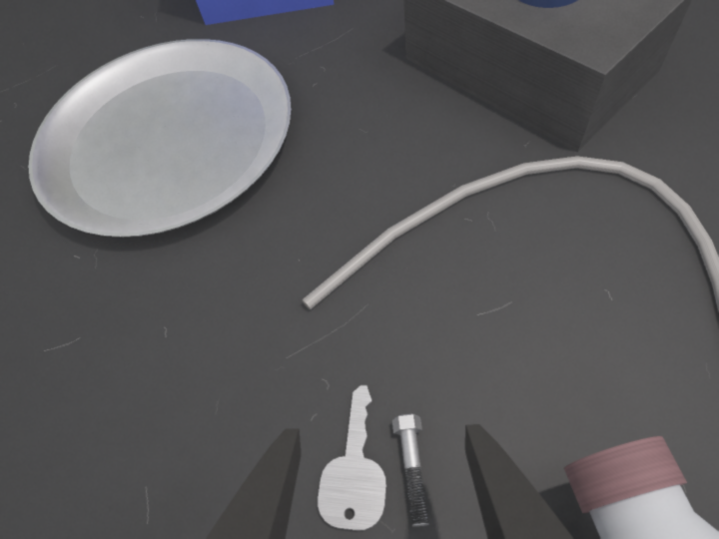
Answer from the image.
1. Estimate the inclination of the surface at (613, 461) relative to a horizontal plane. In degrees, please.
22 degrees
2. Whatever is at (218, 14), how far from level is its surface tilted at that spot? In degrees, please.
90 degrees
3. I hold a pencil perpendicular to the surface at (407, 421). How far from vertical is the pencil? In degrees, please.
1 degree
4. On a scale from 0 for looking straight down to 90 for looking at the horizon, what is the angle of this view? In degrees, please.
31 degrees
